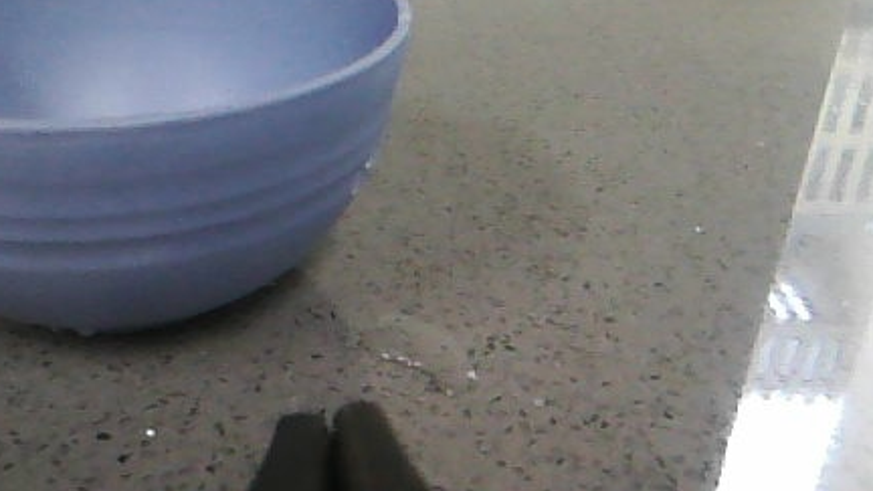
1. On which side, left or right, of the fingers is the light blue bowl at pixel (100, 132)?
left
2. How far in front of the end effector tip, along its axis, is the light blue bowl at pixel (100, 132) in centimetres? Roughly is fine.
7 centimetres
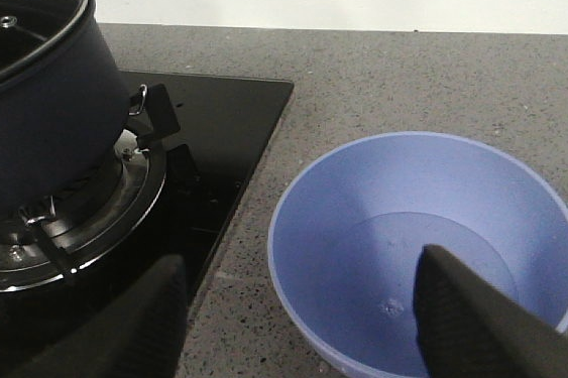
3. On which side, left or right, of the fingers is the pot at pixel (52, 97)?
left
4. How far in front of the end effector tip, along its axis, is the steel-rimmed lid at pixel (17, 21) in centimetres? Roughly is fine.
21 centimetres
